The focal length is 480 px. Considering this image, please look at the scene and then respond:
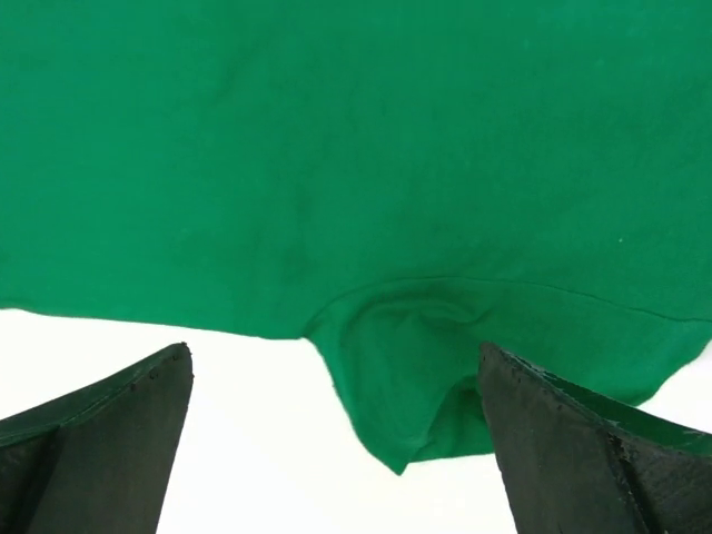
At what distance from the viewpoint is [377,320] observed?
0.23 metres

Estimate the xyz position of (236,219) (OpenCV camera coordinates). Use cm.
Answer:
(-5.9, -2.3, 23.6)

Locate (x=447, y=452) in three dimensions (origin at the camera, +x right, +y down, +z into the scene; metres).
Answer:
(0.044, 0.089, 0.232)

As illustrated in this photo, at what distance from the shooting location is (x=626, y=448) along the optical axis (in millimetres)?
73

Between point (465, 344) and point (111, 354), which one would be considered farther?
point (111, 354)

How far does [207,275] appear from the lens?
0.24 metres

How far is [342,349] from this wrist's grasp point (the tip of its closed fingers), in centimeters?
8.9

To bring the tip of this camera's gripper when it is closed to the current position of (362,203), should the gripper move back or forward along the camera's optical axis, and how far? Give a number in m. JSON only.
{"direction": "forward", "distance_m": 0.075}

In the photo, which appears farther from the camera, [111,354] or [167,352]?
[111,354]

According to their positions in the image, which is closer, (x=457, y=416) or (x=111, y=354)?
(x=457, y=416)

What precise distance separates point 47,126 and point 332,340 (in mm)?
187

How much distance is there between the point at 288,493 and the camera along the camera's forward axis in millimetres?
254

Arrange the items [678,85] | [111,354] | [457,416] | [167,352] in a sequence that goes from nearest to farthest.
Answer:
[167,352] → [678,85] → [457,416] → [111,354]

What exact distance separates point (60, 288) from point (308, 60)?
183mm

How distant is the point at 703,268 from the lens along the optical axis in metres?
0.20

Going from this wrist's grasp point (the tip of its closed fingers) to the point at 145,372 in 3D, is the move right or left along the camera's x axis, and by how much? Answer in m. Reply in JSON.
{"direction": "left", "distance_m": 0.043}

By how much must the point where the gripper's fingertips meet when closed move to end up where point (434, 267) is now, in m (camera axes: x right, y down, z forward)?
(0.042, -0.028, 0.074)

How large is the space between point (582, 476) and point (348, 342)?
0.511 ft

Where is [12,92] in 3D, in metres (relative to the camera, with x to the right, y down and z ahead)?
(-0.182, -0.092, 0.249)

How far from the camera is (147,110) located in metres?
0.24

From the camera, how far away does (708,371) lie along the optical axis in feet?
0.68

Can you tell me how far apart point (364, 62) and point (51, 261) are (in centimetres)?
19.9

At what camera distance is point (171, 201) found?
24.1 cm

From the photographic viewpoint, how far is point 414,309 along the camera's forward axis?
225mm

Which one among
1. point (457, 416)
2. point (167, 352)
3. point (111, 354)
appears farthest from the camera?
point (111, 354)

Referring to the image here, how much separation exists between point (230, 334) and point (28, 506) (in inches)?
7.11
